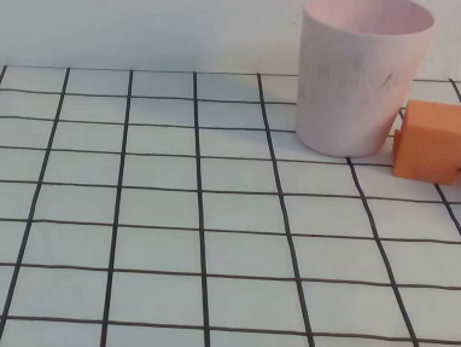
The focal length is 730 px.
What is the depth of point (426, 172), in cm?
46.6
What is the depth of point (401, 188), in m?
0.462
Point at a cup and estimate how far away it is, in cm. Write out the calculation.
Location: (363, 39)
Endpoints: (299, 69), (412, 79)
Apparent size = sqrt((412 - 299)^2 + (79 - 69)^2) = 113 px
Physical size ≈ 6.8 cm
Distance from the camera = focal length * physical size / apparent size = 730 * 6.8 / 113 = 43.9 cm
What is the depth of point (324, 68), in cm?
45.3
